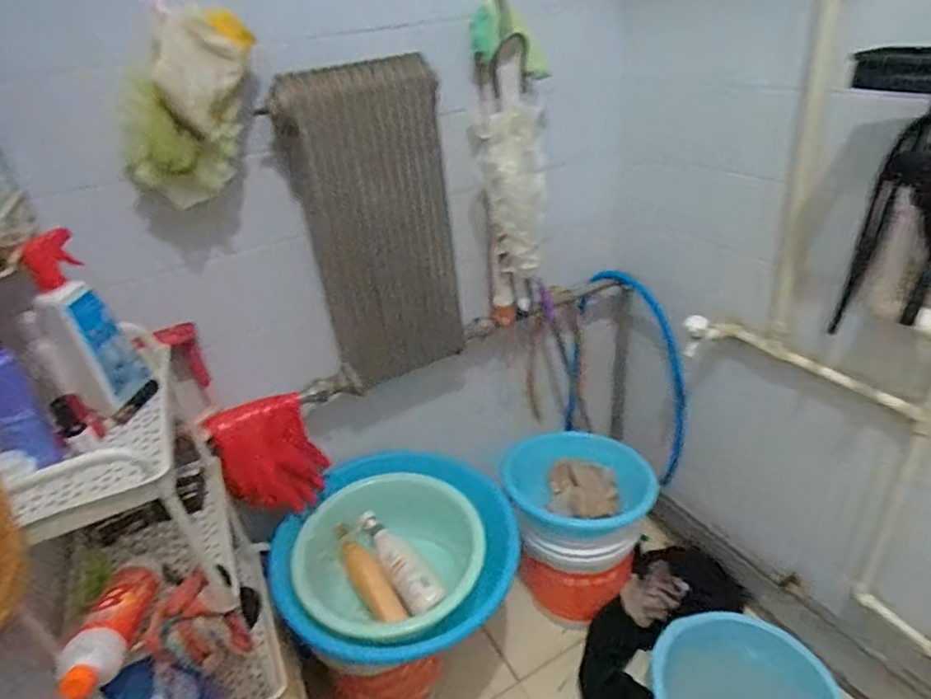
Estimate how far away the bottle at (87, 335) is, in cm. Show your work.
Edge pixels: (26, 242), (128, 419)
Physical size ≈ 26.8 cm
Size in pixels = √((128 - 26)² + (419 - 242)²) = 204 px
Focal length ≈ 570 px
Depth = focal length × physical size / size in pixels = 570 × 26.8 / 204 = 74.9 cm
